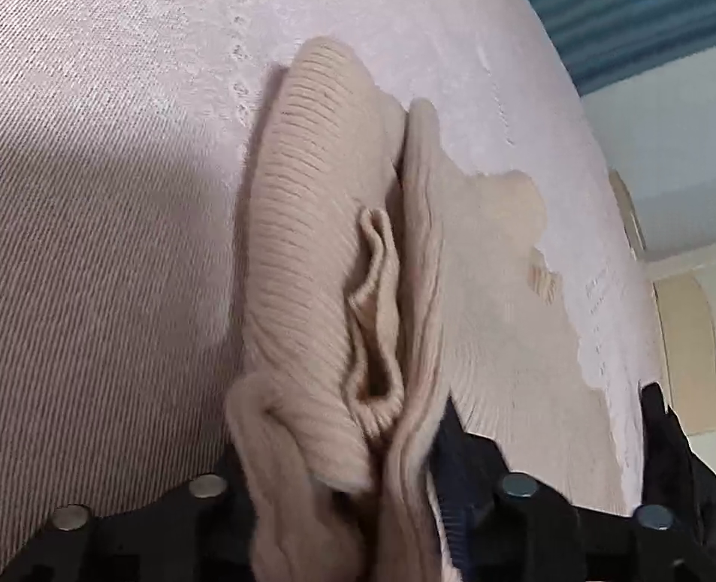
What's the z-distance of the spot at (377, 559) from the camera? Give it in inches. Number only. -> 3.5
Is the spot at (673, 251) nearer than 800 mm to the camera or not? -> No
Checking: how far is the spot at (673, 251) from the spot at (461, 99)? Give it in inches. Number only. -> 85.3
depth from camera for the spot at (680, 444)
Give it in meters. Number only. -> 0.692
